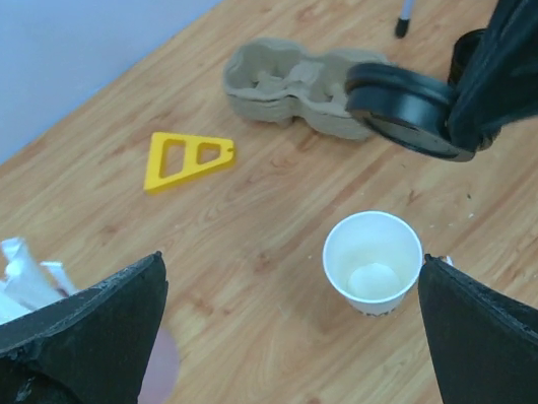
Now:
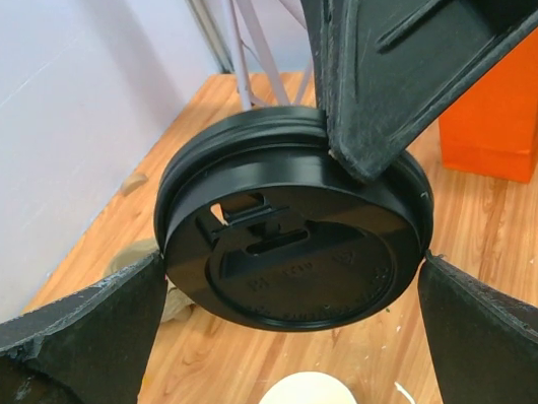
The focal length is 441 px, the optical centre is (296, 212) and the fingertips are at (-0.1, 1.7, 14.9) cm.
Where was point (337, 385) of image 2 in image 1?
[410, 231]
